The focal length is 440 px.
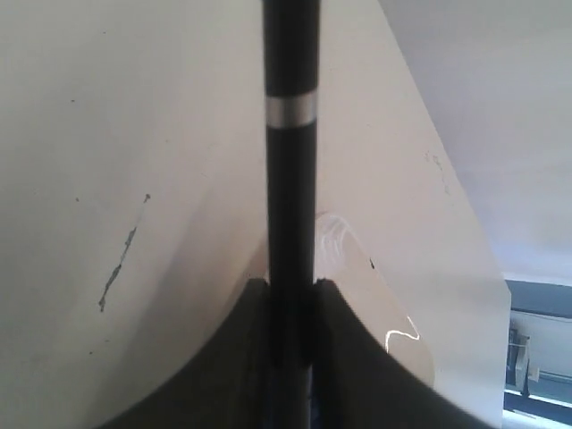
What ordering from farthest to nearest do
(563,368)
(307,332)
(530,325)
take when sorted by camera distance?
1. (563,368)
2. (530,325)
3. (307,332)

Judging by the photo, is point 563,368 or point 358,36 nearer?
point 358,36

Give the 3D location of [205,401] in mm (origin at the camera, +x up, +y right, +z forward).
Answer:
(-31, -12, 65)

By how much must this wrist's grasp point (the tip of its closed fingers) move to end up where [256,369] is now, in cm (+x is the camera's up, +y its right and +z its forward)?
(0.0, -0.7, -3.8)

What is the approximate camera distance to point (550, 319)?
2.15 metres

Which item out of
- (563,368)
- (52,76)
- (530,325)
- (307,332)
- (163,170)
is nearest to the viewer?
(307,332)

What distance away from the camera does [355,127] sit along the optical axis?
0.991 feet

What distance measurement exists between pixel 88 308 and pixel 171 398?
0.299 ft

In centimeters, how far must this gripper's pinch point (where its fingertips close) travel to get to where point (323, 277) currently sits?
12.8

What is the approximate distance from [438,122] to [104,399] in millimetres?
469

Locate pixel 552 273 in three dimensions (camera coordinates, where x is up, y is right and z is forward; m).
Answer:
(-0.135, 0.459, 0.763)

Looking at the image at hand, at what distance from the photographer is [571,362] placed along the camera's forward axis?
251.8 cm

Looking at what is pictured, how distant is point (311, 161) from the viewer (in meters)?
0.09

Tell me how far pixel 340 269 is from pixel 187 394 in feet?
0.67

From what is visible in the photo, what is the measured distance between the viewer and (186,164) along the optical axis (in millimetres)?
180

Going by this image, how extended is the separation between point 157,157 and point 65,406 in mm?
87

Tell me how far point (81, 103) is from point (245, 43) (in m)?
0.09

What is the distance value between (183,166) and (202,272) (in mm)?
45

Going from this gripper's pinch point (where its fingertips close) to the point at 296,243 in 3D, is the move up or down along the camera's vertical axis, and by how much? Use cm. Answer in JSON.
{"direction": "up", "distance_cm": 2.1}

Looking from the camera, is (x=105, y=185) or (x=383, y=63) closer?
(x=105, y=185)

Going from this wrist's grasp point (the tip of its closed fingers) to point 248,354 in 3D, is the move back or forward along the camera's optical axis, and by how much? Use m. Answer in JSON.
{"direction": "back", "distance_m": 0.039}

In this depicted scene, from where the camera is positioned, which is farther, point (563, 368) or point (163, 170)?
point (563, 368)

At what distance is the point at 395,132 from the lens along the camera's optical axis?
36.1 cm

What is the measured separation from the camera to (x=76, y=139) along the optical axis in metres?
0.14

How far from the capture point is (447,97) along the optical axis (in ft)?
1.58

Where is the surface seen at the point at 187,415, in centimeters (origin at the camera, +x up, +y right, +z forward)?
(-3.1, -1.4, 6.2)

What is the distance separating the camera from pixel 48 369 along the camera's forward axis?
134 mm
